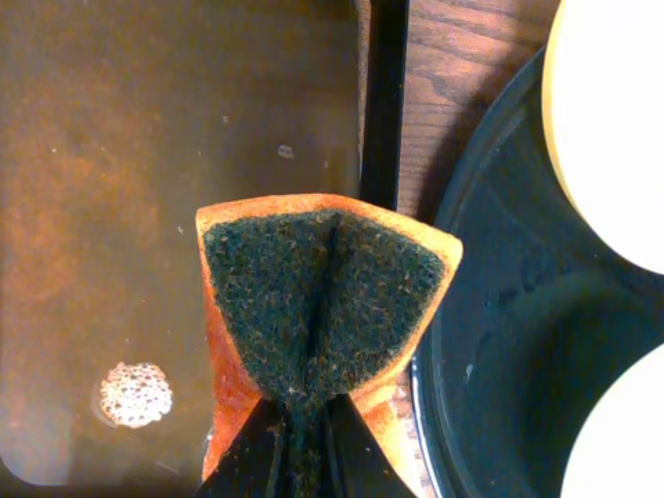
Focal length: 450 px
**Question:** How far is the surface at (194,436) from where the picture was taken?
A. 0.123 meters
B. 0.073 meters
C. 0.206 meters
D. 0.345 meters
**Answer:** C

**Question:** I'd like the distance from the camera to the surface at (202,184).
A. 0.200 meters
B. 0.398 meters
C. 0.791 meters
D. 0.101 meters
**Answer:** A

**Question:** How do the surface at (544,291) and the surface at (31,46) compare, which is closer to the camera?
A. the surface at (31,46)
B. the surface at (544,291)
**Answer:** A

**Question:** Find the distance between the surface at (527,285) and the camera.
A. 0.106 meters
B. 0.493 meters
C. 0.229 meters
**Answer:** C

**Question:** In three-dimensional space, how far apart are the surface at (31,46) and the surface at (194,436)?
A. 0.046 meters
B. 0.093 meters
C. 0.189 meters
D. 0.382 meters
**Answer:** C

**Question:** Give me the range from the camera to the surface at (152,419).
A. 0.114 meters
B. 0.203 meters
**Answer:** B

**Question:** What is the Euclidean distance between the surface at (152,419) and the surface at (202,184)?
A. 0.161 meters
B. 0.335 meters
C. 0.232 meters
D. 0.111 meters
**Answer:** D

